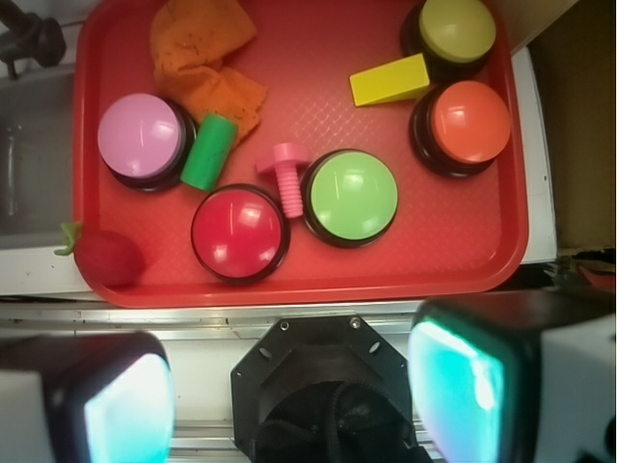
Estimate depth: the spot at pixel <431, 162>. I need it in meters. ~0.282 m
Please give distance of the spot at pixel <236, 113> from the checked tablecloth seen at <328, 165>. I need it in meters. can't see any checked tablecloth
